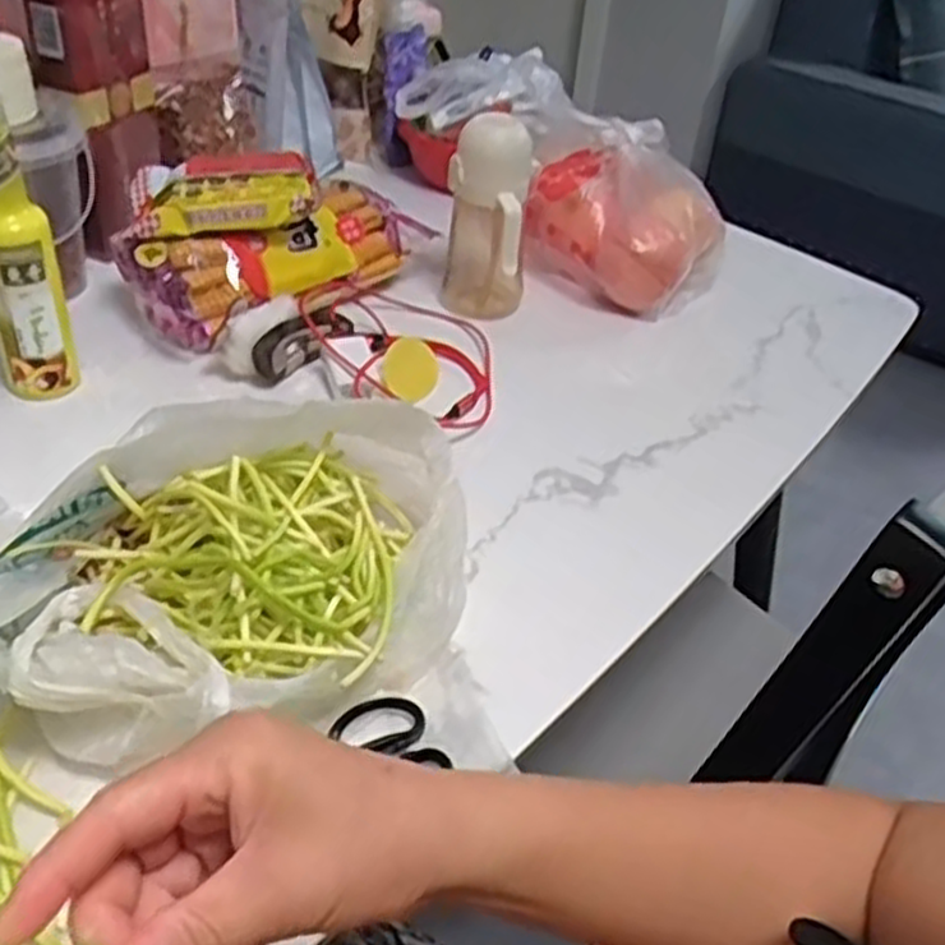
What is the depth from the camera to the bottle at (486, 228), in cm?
83.3
